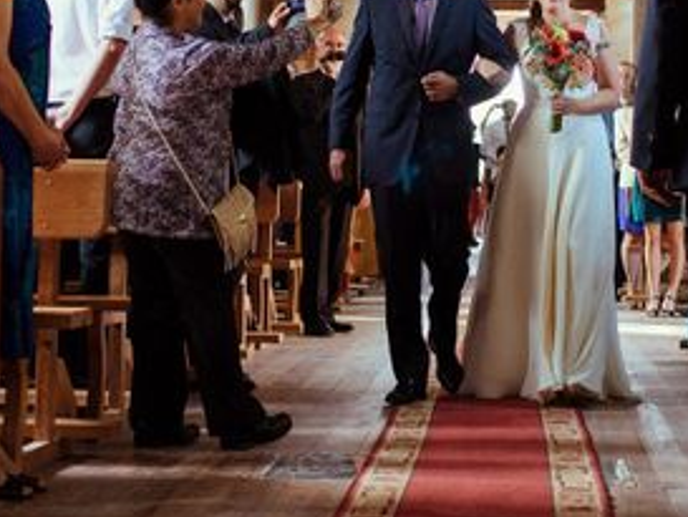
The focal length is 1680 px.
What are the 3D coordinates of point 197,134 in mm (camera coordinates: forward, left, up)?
(4571, 394, 335)

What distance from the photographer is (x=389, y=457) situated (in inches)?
172

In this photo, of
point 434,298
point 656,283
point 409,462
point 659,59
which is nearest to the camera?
point 659,59

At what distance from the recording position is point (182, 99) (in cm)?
455

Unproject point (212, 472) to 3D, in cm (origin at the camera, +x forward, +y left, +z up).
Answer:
(417, 32, -52)

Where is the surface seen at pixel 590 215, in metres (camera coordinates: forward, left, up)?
(5.77, -0.85, 0.15)

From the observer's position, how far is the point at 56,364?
14.8 feet

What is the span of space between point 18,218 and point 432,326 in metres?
2.33

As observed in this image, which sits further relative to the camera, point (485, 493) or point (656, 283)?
point (656, 283)

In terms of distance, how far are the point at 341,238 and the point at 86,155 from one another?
4201mm

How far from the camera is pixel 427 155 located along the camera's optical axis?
5.50 m

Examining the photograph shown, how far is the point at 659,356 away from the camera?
746 centimetres

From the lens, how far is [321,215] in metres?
8.70

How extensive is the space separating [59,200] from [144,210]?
0.79 ft

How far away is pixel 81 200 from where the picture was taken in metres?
4.40

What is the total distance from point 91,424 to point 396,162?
4.83ft

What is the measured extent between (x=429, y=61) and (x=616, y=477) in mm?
1963

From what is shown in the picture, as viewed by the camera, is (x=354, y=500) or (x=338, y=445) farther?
(x=338, y=445)

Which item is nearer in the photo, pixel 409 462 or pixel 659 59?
pixel 659 59

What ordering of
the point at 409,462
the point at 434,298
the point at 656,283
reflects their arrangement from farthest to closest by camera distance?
1. the point at 656,283
2. the point at 434,298
3. the point at 409,462

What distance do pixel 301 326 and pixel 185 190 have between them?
14.2 feet

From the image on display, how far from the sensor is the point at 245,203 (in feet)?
15.1

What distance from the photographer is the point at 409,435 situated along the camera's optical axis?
15.7 feet
